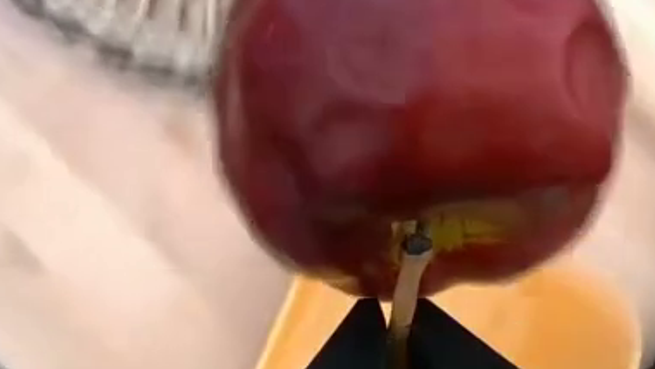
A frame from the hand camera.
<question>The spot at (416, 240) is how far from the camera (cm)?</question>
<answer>8.3 cm</answer>
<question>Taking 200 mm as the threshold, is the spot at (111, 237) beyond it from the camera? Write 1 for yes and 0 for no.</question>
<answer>1</answer>
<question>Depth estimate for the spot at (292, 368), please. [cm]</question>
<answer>28.0 cm</answer>
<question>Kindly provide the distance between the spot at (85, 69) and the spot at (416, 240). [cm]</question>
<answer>25.2 cm</answer>
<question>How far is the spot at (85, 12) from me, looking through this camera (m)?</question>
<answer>0.283 m</answer>
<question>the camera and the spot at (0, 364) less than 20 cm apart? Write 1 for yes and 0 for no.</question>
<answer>0</answer>
